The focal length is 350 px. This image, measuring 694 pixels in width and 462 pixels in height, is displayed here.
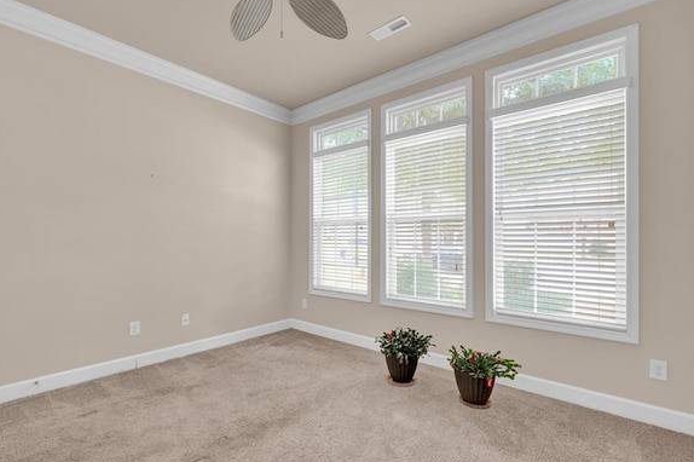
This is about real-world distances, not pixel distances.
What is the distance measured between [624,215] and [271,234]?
11.8 ft

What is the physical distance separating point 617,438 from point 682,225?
1380 millimetres

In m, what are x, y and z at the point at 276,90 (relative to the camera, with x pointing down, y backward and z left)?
(-1.62, -4.11, 0.82)

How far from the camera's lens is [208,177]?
12.7ft

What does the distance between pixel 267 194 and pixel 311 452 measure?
3.19 m

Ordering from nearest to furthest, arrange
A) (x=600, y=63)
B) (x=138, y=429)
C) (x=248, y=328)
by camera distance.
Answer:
(x=138, y=429) < (x=600, y=63) < (x=248, y=328)

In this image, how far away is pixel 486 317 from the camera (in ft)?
9.94

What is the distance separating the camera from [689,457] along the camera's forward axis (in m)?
1.94

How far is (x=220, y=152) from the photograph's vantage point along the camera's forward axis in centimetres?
400

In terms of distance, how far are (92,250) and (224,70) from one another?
6.96 ft

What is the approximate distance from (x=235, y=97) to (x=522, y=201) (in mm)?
3242

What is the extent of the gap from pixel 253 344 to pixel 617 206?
3.64m

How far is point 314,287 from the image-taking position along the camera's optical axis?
14.7ft

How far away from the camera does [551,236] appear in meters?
2.74

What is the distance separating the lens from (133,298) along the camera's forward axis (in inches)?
128

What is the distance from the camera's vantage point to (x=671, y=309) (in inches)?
89.1

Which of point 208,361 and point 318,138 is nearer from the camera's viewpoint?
point 208,361

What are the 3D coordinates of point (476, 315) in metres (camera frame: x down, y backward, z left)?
(0.74, -3.10, -1.14)

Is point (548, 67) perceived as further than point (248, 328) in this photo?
No

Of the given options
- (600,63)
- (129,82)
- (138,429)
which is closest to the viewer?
(138,429)

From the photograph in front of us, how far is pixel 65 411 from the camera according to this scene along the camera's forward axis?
240cm

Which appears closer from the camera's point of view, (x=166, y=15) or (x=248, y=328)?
(x=166, y=15)

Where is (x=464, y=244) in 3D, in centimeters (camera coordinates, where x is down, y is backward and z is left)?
(13, -321, -106)
